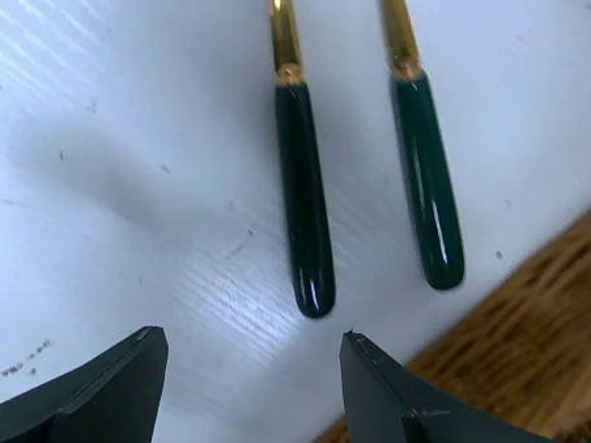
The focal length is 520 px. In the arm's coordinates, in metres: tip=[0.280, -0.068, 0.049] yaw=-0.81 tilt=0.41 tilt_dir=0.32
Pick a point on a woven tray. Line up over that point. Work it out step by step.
Woven tray: at (573, 353)
Going straight down, the gripper lands at: (232, 275)
Offset right in the picture ≈ 0.102 m
Offset up in the picture ≈ -0.010 m
Picture right, in the arm's axes = (cos(yaw), sin(yaw)) = (cos(-0.81), sin(-0.81)) = (0.689, -0.724)
Picture up, in the arm's axes = (-sin(yaw), cos(yaw)) = (0.724, 0.689)
Move = offset right · picture right + offset up · picture up = 0.102 · (0.689, -0.724) + (-0.010) · (0.724, 0.689) = (0.063, -0.081) m
Target = tip + move = (0.280, -0.068) + (0.063, -0.081) = (0.343, -0.149) m
Distance to move = √(0.063² + (-0.081)²) = 0.103 m
Lined up already (within 0.02 m)? 0.103 ≥ 0.02, so no
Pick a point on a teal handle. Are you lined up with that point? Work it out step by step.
Teal handle: at (424, 166)
Going straight down, the gripper lands at: (232, 275)
Offset right in the picture ≈ 0.062 m
Offset up in the picture ≈ 0.040 m
Picture right, in the arm's axes = (cos(yaw), sin(yaw)) = (cos(-0.81), sin(-0.81)) = (0.689, -0.724)
Picture up, in the arm's axes = (-sin(yaw), cos(yaw)) = (0.724, 0.689)
Move = offset right · picture right + offset up · picture up = 0.062 · (0.689, -0.724) + 0.040 · (0.724, 0.689) = (0.072, -0.017) m
Target = tip + move = (0.280, -0.068) + (0.072, -0.017) = (0.352, -0.085) m
Distance to move = √(0.072² + (-0.017)²) = 0.074 m
Lined up (within 0.02 m)? 0.074 ≥ 0.02, so no
